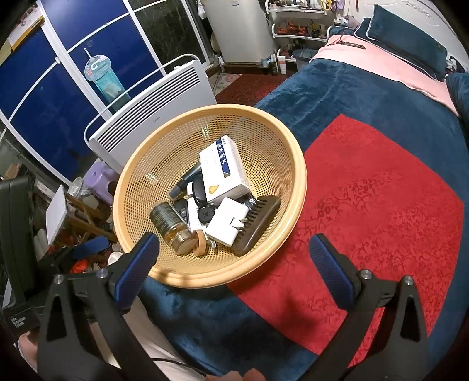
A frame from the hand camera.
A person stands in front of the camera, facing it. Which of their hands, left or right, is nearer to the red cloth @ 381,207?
left
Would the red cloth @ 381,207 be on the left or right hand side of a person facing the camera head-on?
left
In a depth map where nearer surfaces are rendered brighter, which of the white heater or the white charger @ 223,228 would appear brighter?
the white charger
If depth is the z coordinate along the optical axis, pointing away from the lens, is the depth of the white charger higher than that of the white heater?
no
